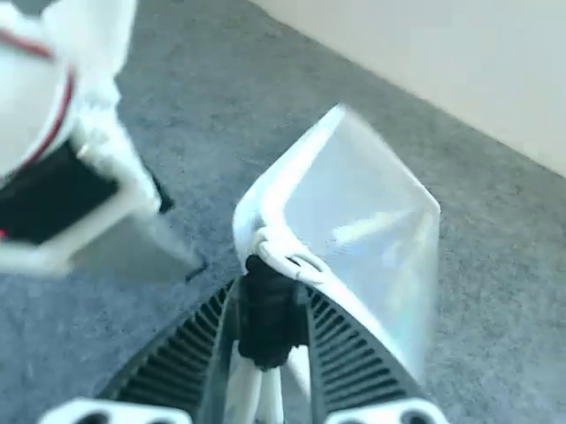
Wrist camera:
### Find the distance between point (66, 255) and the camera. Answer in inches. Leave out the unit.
5.0

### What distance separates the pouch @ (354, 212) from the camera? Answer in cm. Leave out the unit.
30.7

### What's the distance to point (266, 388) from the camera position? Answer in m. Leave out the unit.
0.130

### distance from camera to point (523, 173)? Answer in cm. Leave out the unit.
43.9

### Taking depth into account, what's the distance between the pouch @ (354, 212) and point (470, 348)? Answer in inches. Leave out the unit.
4.9

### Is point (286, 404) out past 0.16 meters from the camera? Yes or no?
yes

